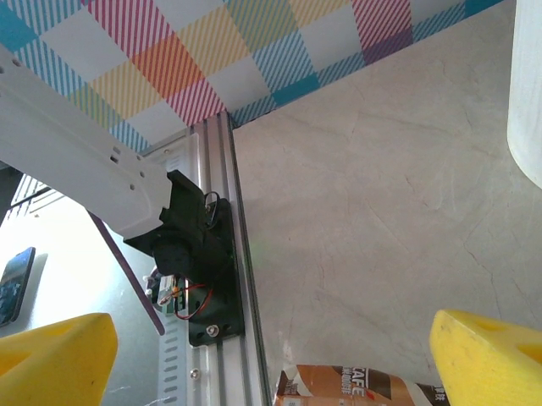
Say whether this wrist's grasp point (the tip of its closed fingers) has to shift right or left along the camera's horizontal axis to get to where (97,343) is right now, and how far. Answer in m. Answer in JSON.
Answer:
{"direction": "left", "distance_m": 0.045}

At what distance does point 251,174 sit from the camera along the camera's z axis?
1.665 ft

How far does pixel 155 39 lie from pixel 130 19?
0.138 ft

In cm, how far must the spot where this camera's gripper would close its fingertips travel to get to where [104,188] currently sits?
23.5

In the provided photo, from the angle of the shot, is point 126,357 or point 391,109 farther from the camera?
point 391,109

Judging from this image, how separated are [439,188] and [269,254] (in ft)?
0.692

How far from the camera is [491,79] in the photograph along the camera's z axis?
1.366ft

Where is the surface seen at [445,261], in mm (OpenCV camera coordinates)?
(177, 57, 326)

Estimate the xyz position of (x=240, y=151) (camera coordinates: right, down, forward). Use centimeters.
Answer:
(-4.4, -8.6, 54.7)

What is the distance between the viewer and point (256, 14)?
1.657 ft

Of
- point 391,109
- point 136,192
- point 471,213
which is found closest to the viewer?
point 136,192

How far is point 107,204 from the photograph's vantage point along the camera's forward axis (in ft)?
0.946

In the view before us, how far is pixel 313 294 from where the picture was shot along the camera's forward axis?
14.38 inches

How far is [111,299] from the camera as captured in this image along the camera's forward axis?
19.30 inches

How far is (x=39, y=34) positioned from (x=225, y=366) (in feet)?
1.731

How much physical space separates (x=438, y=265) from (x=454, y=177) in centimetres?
10.7

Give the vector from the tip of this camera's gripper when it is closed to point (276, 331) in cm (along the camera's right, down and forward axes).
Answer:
(0.9, 10.3, 26.8)

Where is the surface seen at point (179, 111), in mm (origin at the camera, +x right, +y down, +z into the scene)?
(-163, -173, 617)

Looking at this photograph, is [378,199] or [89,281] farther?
[89,281]

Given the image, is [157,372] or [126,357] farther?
[126,357]

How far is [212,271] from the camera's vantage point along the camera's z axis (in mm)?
400

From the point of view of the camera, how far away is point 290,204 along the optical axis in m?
0.445

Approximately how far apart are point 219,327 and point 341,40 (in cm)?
48.9

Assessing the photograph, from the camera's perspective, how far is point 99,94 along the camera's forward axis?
1.859ft

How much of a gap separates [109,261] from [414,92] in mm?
529

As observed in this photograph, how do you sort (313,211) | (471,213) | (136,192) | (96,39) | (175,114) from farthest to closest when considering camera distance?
(175,114)
(96,39)
(313,211)
(471,213)
(136,192)

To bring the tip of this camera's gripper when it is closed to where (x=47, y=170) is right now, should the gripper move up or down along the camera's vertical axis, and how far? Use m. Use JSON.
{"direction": "up", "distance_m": 0.061}
